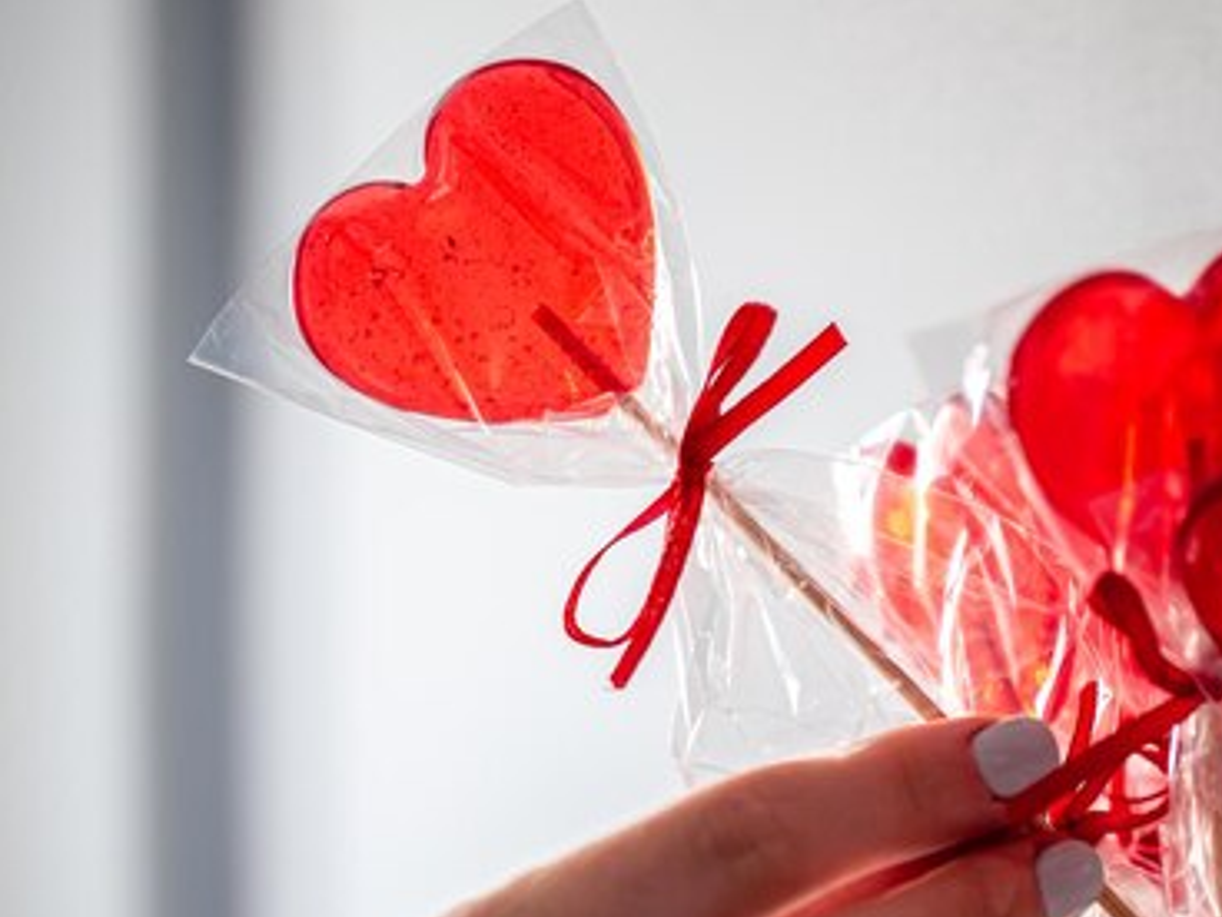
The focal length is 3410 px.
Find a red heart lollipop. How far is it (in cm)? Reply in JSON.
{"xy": [489, 257], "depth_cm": 51.2}
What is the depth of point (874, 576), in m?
0.494
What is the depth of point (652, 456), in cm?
51.5
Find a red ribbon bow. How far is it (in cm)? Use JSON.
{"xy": [692, 463], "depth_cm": 50.1}
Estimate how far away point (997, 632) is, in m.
0.481
